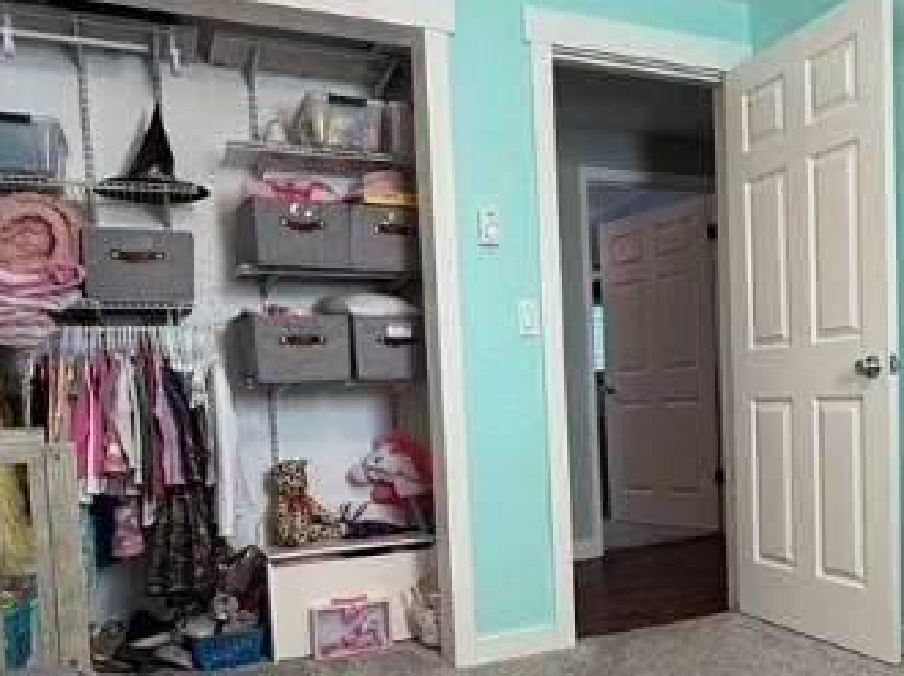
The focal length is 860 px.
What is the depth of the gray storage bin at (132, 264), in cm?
271.9
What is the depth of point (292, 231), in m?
2.82
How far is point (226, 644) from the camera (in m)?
2.81
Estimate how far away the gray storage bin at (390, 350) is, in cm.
294.9
